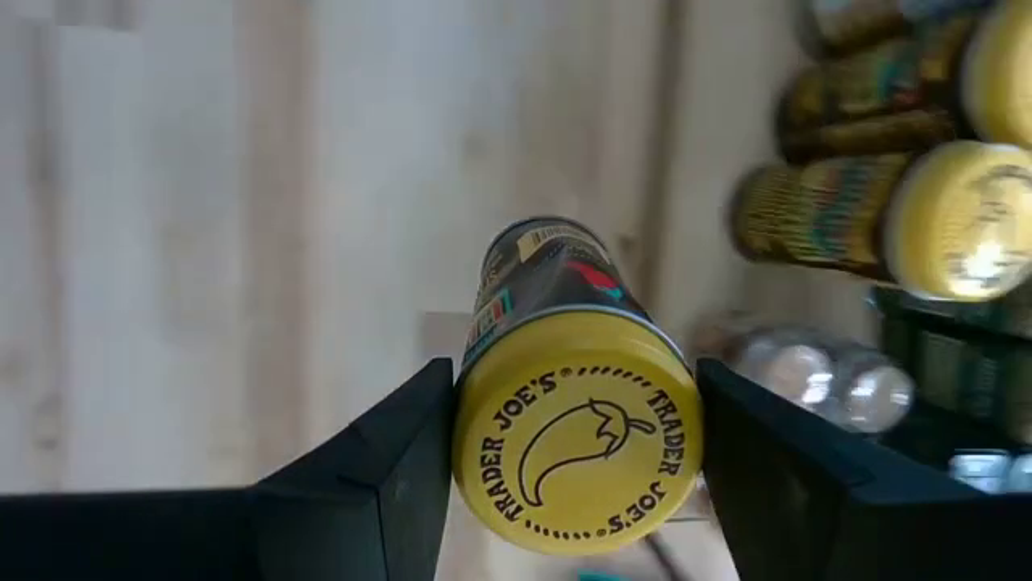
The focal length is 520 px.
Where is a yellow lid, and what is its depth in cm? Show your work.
Pixel: (578, 451)
Endpoints: (455, 433), (700, 433)
Apparent span = 700 - 455 = 245 px
Physical span ≈ 4.3 cm
Distance from the camera = focal length · physical span / apparent span = 520 · 4.3 / 245 = 9.1 cm
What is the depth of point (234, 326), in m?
0.26
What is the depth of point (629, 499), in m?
0.10
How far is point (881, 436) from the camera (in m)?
0.23
